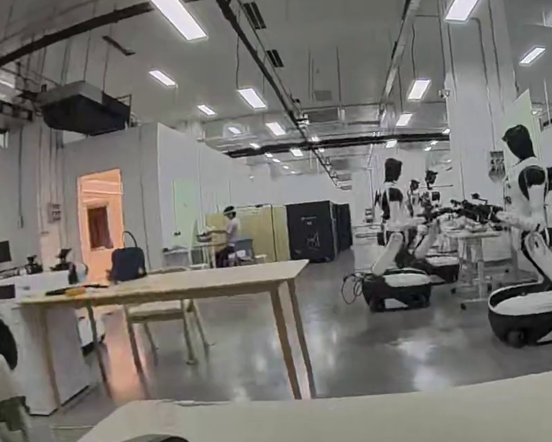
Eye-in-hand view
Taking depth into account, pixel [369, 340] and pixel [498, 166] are three hundred eighty-six centimetres apart.
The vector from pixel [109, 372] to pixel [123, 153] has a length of five hundred nine centimetres.
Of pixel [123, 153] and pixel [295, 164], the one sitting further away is pixel [295, 164].
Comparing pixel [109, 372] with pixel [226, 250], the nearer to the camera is pixel [109, 372].
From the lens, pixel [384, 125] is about eight hundred twenty-four centimetres away.
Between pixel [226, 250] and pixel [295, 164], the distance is two hundred forty-one centimetres.
